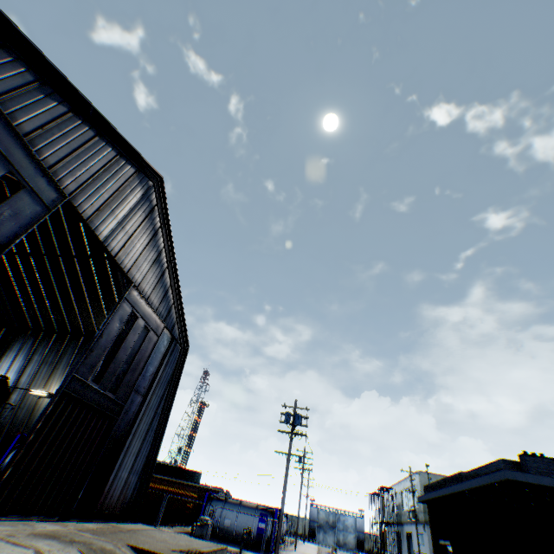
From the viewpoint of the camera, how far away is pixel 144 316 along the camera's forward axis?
17344mm

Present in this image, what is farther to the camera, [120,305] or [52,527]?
[120,305]

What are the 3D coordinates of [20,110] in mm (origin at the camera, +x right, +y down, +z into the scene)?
(-9418, -6114, 10164)

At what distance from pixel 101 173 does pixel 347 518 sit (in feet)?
252

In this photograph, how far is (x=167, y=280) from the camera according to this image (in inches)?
779

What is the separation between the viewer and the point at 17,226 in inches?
400

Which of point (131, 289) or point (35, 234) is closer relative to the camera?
point (131, 289)

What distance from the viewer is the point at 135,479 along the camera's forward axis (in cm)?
1759

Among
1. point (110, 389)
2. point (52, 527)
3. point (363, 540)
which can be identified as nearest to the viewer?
point (52, 527)

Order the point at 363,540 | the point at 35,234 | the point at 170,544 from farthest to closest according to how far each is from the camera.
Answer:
the point at 363,540 → the point at 35,234 → the point at 170,544

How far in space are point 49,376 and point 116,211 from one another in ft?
58.5

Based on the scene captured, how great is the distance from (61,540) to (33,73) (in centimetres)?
1658

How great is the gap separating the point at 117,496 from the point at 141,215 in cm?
1656

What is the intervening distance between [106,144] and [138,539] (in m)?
18.5

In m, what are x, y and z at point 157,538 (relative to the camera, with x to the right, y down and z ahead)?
(-5.81, 12.78, 13.52)

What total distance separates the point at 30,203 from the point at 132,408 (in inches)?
495

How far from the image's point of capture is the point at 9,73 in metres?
9.78

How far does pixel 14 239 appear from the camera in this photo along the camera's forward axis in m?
10.1

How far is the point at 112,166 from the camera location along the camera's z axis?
14453 millimetres

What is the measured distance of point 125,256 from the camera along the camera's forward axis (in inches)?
619

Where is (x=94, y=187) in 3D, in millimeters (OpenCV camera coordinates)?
(-8850, -4351, 13453)

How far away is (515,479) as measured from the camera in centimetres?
1302

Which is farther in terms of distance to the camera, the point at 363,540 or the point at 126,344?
the point at 363,540
